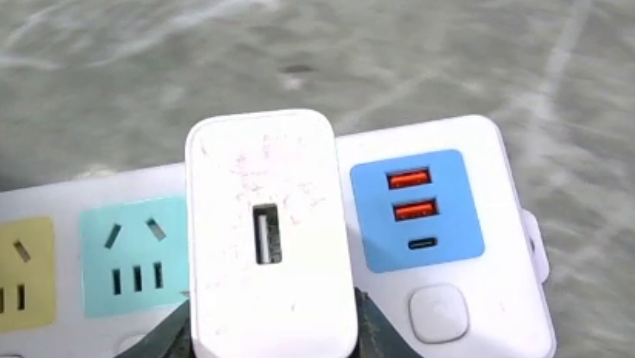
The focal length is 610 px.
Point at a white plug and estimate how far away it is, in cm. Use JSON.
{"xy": [275, 310], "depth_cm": 11.5}
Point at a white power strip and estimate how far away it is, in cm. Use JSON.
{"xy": [48, 276], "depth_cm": 18.0}
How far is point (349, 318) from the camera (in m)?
0.115
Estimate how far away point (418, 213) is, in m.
0.178
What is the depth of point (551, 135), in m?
0.214
